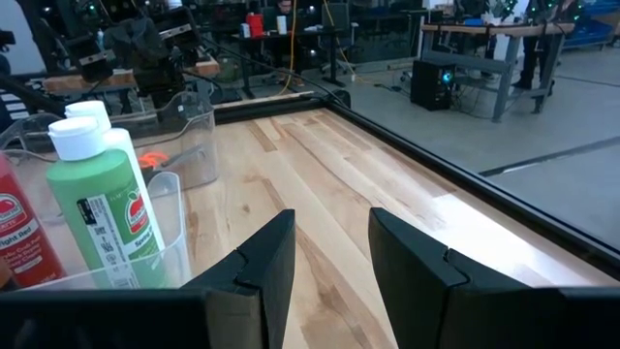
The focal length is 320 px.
point (174,331) depth value: 0.1 feet
point (514,157) observed depth: 7.8 feet
depth of point (338,179): 1.5 feet
